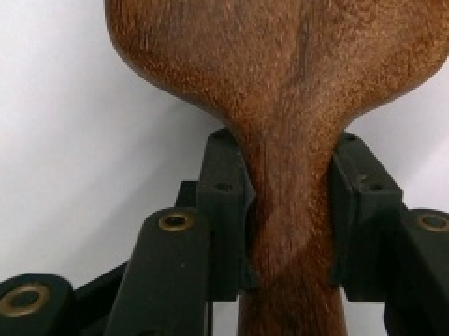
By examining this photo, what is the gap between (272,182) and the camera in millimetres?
81

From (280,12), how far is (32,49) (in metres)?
0.093

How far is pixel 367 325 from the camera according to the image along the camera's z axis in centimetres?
11.6

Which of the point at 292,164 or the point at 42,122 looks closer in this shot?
the point at 292,164

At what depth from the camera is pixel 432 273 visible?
58 millimetres

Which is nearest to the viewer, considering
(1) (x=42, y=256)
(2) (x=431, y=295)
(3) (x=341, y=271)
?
(2) (x=431, y=295)

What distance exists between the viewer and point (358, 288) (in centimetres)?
7.7

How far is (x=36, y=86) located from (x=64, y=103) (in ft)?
0.035

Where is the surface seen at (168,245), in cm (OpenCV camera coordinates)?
(-0.9, 1.3, 6.7)

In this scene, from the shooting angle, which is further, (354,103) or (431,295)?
(354,103)

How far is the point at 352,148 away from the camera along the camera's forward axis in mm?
91

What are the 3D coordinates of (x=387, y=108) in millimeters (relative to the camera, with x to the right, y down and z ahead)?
(57, -20, 137)

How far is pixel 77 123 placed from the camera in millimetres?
131

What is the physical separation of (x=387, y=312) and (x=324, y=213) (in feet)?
0.073

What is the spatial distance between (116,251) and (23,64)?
0.068m

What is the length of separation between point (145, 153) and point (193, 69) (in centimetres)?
5.6

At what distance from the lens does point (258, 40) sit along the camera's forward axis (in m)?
0.078

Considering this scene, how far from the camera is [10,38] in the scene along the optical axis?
0.450 ft

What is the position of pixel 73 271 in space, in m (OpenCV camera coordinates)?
(-0.043, 0.030, 0.120)

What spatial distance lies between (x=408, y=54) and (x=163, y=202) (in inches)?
3.16

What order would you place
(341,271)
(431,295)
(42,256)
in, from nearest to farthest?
(431,295), (341,271), (42,256)

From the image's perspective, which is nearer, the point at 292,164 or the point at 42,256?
the point at 292,164

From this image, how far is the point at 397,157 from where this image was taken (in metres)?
0.133
